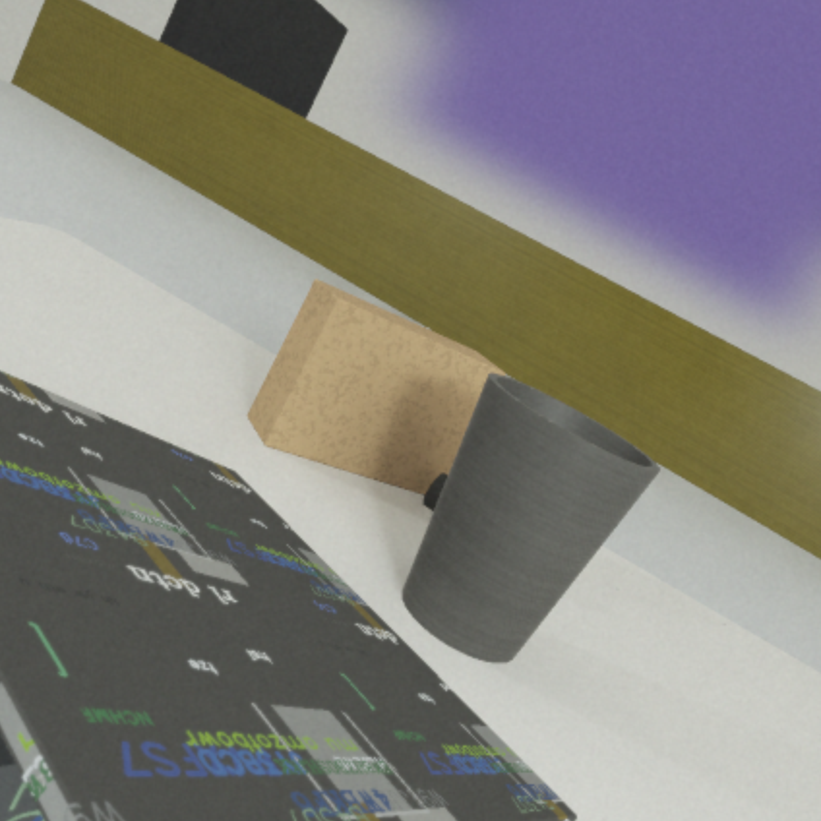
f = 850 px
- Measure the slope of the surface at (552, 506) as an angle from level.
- 83°
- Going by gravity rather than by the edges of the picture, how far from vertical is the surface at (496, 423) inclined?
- 7°
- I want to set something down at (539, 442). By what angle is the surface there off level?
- 83°
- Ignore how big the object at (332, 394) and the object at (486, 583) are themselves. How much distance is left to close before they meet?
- 3.3 inches
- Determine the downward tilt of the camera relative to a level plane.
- 12°
